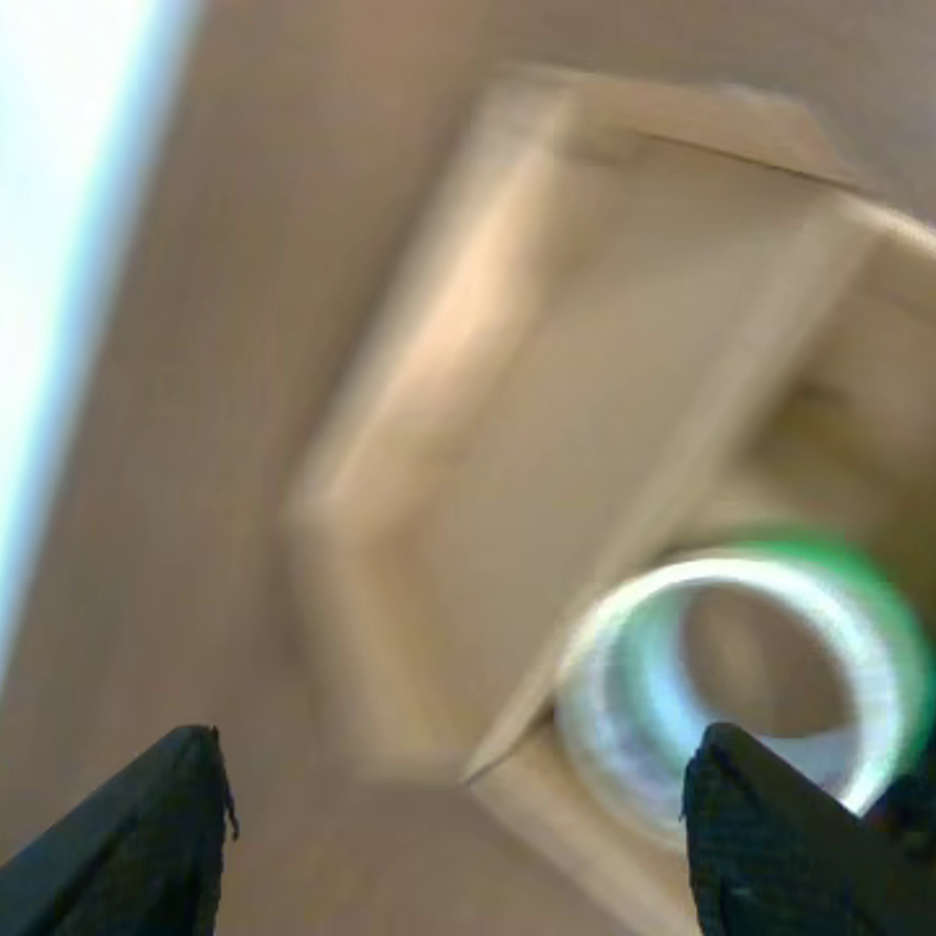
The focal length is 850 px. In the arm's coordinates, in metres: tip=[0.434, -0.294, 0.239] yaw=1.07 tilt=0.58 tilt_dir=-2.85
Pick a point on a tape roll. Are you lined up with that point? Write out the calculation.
Tape roll: at (635, 716)
Spot straight below the gripper: (746, 530)
Offset right in the picture ≈ -0.026 m
Offset up in the picture ≈ -0.058 m
Picture right, in the arm's axes = (cos(yaw), sin(yaw)) = (cos(1.07), sin(1.07)) = (0.480, 0.877)
Picture up, in the arm's axes = (-sin(yaw), cos(yaw)) = (-0.877, 0.480)
Move = offset right × picture right + offset up × picture up = -0.026 × (0.480, 0.877) + (-0.058) × (-0.877, 0.480) = (0.038, -0.051) m
Goal = tip + move = (0.434, -0.294) + (0.038, -0.051) = (0.472, -0.345) m
Distance to move = √(0.038² + (-0.051)²) = 0.064 m
Lined up (within 0.02 m)? 0.064 ≥ 0.02, so no
